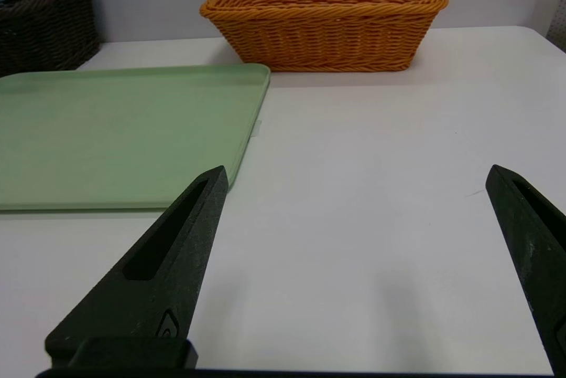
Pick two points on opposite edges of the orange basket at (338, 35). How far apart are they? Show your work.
True size: about 23.9 cm
Edges: (224, 35), (423, 35)
Size in the image = 423 - 224 = 199 px
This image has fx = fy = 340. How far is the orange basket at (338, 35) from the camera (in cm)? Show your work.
Depth = focal length * true size / size in the image = 340 * 23.9 / 199 = 40.8 cm
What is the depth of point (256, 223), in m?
0.25
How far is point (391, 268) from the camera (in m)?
0.22
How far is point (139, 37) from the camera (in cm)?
59.5
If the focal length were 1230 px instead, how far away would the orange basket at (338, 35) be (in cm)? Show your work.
Depth = focal length * true size / size in the image = 1230 * 23.9 / 199 = 147.7 cm
